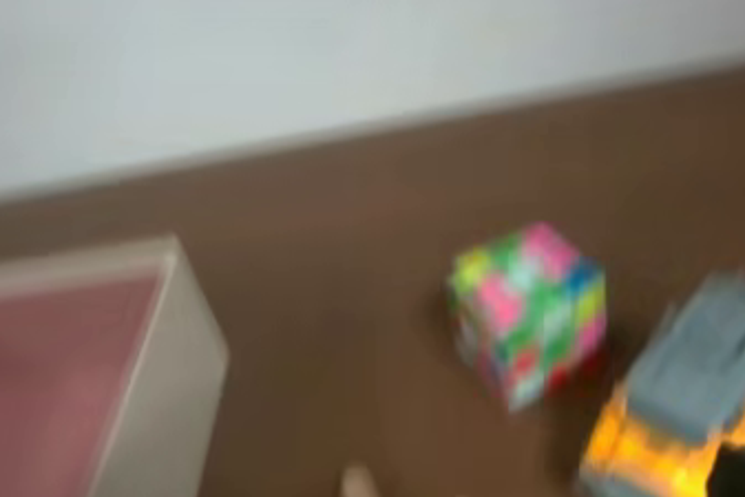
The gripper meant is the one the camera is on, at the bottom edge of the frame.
[request] I'd like the distance from the camera to the yellow toy truck. I need it in millimeters.
[reply] Around 271 mm
[request] What's the left-right separation from the fingertips to the multicoloured puzzle cube? I need it in millimeters.
[reply] Right 97 mm
[request] left or right of the jaws: the yellow toy truck
[reply] Right
[request] Would the multicoloured puzzle cube remain out ahead of the end effector after it moves 100 mm forward? (yes/no)
[reply] Yes
